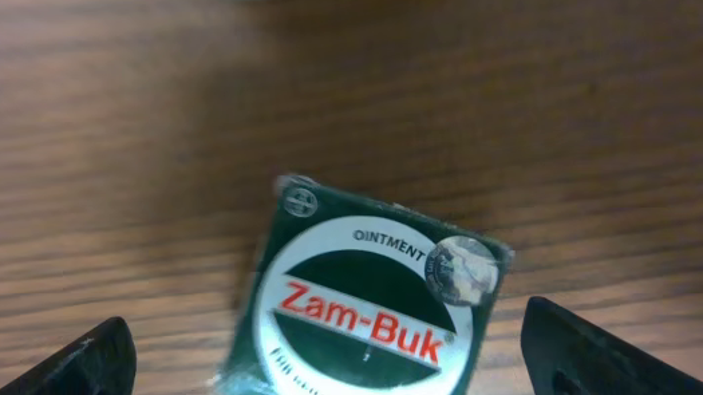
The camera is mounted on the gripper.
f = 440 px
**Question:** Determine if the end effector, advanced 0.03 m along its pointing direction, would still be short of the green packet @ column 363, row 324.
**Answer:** no

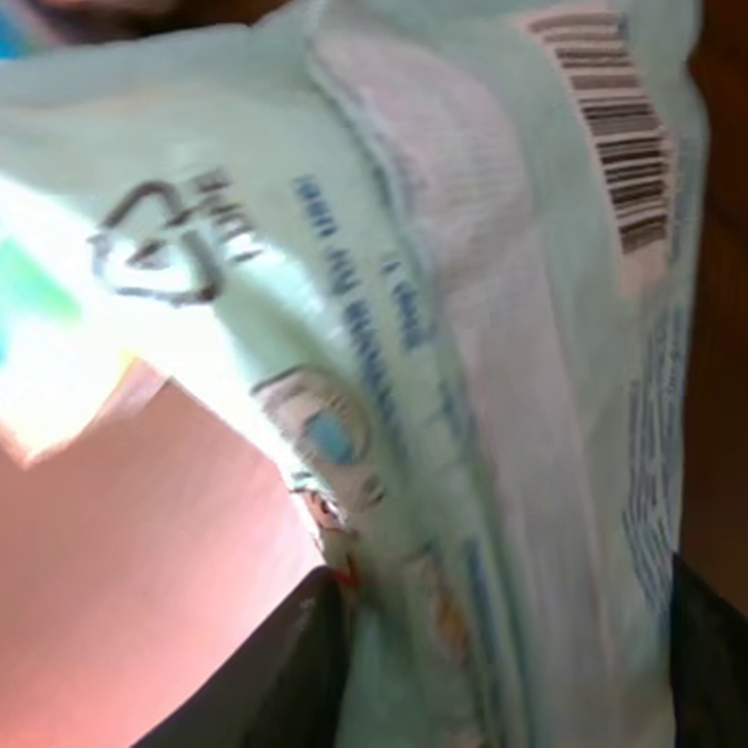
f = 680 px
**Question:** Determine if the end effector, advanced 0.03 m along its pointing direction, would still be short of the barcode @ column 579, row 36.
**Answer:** no

